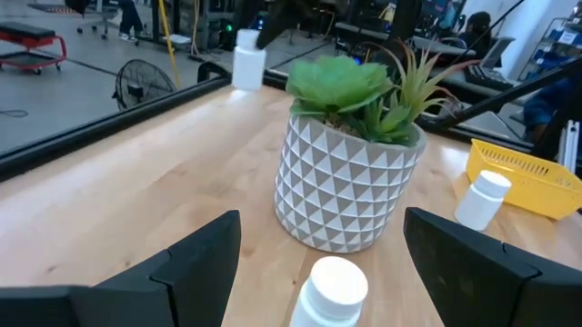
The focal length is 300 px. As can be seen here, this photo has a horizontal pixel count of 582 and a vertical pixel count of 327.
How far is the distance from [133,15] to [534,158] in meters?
4.374

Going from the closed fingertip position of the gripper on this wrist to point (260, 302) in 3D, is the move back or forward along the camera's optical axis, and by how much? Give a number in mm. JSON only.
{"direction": "forward", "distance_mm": 119}

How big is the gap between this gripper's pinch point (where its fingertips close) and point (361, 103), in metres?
0.154

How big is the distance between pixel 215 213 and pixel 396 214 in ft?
0.723

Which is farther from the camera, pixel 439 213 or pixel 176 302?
pixel 439 213

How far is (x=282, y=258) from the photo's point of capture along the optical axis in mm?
273

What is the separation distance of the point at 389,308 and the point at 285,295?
0.090 metres

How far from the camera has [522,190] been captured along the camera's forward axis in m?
0.442

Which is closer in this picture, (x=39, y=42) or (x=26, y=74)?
(x=26, y=74)

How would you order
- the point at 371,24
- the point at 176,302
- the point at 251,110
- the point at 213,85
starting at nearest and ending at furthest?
the point at 176,302 → the point at 251,110 → the point at 213,85 → the point at 371,24

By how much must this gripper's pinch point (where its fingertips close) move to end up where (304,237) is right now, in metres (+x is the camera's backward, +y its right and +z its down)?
(-0.181, 0.000, 0.051)

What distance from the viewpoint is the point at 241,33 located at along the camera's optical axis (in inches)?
13.57

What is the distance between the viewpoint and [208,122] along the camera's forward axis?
0.495 metres

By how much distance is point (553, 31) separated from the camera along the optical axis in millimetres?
3492

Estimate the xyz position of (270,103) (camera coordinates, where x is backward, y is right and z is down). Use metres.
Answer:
(-0.640, -0.050, -0.138)

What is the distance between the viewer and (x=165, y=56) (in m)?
3.522

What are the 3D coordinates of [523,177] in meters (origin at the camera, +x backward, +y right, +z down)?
(-0.432, 0.340, 0.016)

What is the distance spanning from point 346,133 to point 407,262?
6.05 inches

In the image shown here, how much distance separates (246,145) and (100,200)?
0.690 feet

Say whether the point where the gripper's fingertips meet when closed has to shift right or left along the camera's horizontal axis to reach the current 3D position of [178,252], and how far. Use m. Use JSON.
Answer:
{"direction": "left", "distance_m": 0.038}

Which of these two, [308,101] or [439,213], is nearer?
[308,101]

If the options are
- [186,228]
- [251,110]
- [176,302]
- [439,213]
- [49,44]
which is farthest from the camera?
[49,44]

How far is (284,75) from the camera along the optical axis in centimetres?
78.7

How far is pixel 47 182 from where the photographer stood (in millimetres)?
296

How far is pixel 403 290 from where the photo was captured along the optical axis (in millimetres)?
267

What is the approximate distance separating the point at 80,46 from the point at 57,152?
3.862 meters

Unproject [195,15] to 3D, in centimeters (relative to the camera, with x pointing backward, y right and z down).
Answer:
(-357.5, -120.2, -184.5)
